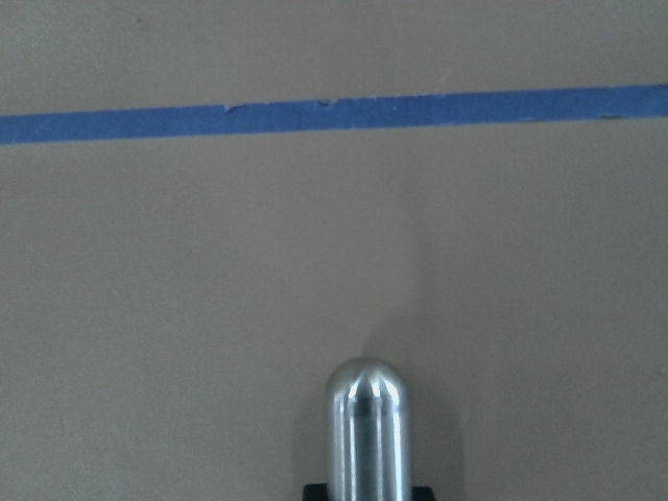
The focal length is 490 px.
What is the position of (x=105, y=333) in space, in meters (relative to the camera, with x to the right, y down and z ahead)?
(-0.079, 0.028, 0.167)

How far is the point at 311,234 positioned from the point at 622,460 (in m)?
0.122

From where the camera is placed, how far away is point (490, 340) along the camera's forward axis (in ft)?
0.509

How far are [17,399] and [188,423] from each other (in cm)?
6.4

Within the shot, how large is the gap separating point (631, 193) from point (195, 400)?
0.508 feet

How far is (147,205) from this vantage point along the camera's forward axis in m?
0.164

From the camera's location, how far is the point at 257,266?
161mm

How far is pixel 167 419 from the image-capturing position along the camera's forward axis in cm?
16.6

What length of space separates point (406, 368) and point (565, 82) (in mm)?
102

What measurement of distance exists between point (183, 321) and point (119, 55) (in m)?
0.092

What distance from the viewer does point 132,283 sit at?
0.166 m

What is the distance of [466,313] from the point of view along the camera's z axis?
155 mm

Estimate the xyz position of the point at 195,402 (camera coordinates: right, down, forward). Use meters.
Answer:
(-0.047, 0.050, 0.164)

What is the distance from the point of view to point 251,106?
159 mm

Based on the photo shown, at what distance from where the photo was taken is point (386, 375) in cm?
15.1

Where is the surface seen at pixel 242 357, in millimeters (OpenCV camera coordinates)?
(-31, 35, 162)

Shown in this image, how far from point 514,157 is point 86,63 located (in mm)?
145

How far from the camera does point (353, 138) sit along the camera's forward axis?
0.156 meters
